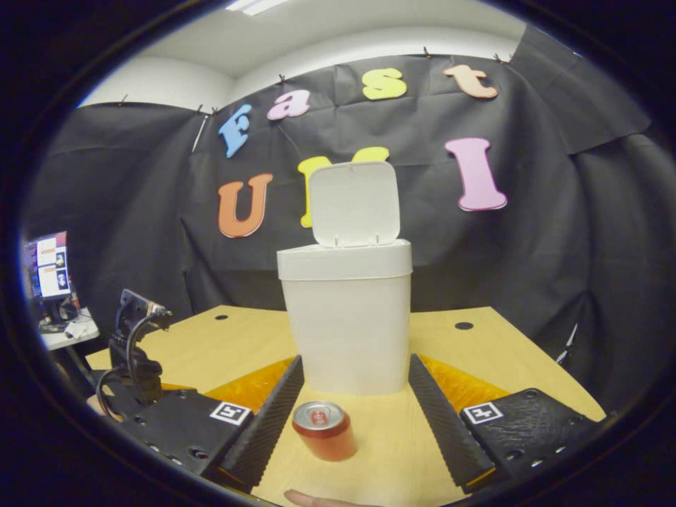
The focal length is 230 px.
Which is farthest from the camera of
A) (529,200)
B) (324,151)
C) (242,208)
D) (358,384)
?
(242,208)

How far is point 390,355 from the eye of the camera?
296mm

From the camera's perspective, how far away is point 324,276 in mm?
297

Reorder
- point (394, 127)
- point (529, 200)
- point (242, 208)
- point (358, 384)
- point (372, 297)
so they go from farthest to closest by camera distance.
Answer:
point (242, 208) > point (394, 127) > point (529, 200) > point (358, 384) > point (372, 297)

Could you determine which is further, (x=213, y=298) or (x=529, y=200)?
(x=213, y=298)

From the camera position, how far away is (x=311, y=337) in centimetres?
31.9

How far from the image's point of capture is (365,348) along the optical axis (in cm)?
30.2

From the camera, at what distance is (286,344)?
21.24 inches

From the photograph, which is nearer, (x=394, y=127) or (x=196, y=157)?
(x=394, y=127)

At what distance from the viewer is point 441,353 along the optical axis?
0.42m

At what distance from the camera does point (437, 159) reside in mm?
633

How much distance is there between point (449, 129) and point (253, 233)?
86.6 centimetres

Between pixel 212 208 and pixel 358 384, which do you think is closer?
pixel 358 384

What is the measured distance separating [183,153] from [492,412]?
146.2 cm

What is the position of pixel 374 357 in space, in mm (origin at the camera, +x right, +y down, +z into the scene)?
(52, 175, 301)

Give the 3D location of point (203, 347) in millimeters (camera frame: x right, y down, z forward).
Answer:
(-386, 290, 501)

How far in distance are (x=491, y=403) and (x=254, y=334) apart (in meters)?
0.68

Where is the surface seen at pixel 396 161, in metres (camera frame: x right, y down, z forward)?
(0.188, -0.353, 0.689)

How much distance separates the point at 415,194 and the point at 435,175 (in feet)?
0.33

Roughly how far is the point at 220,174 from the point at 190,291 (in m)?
0.68

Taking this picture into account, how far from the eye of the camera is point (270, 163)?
2.838 ft

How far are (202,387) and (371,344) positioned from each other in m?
0.36

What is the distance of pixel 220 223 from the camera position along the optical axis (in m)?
0.93
